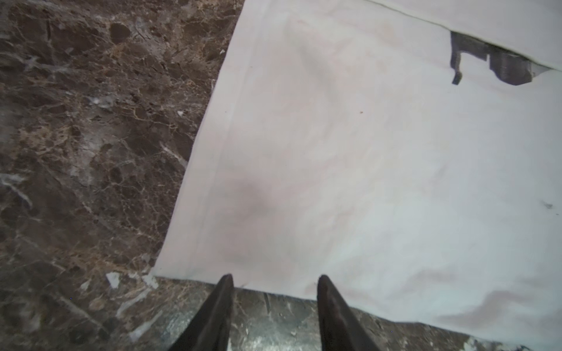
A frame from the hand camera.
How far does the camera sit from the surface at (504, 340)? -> 0.156 m
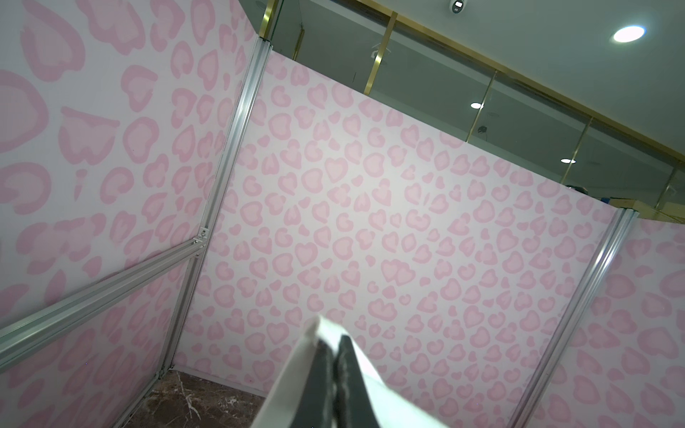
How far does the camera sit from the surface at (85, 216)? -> 0.329 m
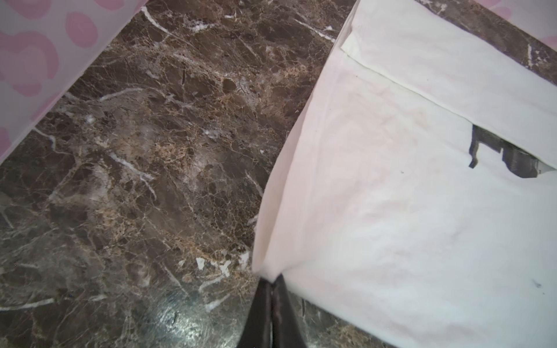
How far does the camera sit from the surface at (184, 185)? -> 0.190 m
